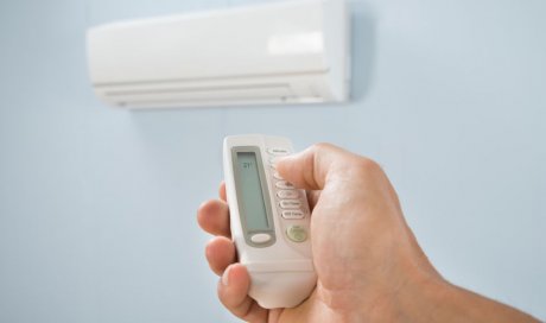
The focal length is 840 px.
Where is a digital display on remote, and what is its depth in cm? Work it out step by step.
Pixel: (251, 192)
Edge pixels: (245, 152), (258, 230)
Apparent span = √((258 − 245)² + (230 − 152)²) = 79 px
Real span ≈ 5.5 cm
Distance = focal length × real span / apparent span = 840 × 5.5 / 79 = 58.5 cm
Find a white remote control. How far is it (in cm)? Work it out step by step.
Pixel: (268, 221)
Edge pixels: (247, 135), (290, 306)
Apparent span = √((290 − 247)² + (306 − 135)²) = 176 px
Real span ≈ 11.9 cm
Distance = focal length × real span / apparent span = 840 × 11.9 / 176 = 56.8 cm
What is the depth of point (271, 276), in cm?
54.1
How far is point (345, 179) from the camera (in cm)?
55.1
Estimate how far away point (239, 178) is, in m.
0.59
